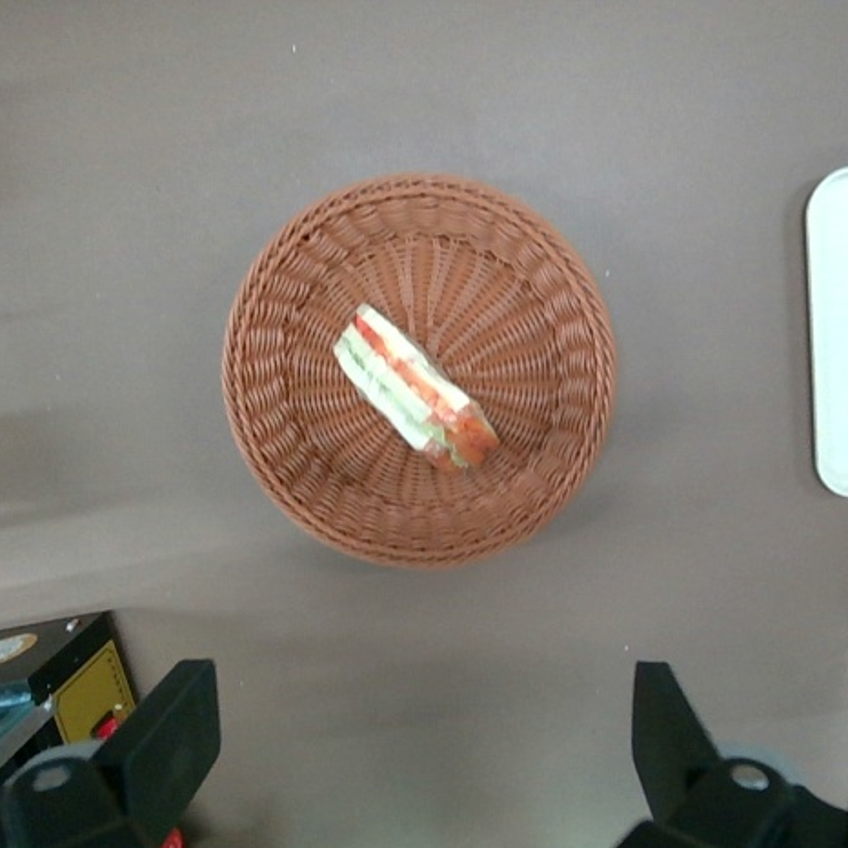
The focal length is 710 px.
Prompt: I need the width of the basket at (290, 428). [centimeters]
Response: Looks like 29 cm.

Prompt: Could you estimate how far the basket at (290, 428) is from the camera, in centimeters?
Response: 57 cm.

